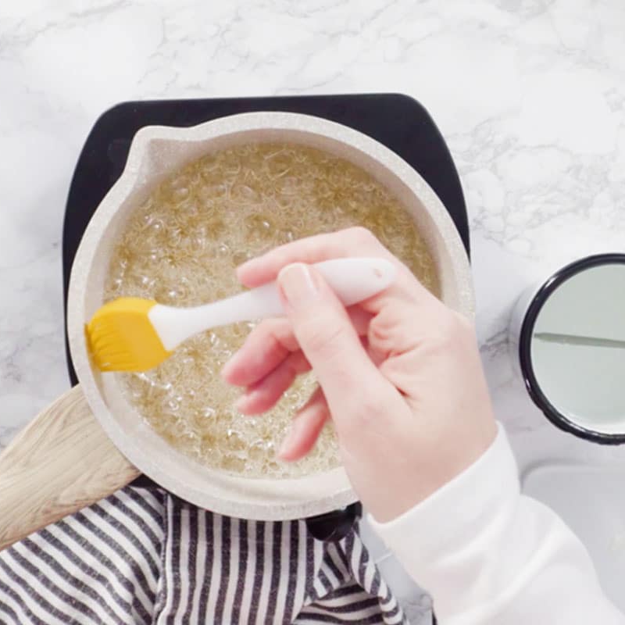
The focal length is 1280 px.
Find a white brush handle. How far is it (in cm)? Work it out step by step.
Location: (268, 299)
Opposite edges: (155, 327), (395, 267)
Size in pixels = √((395 - 155)² + (327 - 267)²) = 247 px
Physical size ≈ 10.7 cm
Depth = focal length · physical size / size in pixels = 1280 · 10.7 / 247 = 55.4 cm
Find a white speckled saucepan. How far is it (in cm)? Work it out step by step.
Location: (93, 276)
Opposite edges: (161, 483), (307, 116)
Size in pixels = √((307 - 161)² + (483 - 116)²) = 395 px
Physical size ≈ 17.8 cm
Depth = focal length · physical size / size in pixels = 1280 · 17.8 / 395 = 57.7 cm
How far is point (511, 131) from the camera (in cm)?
70.1
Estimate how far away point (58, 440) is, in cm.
57.7
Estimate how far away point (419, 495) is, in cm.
50.8
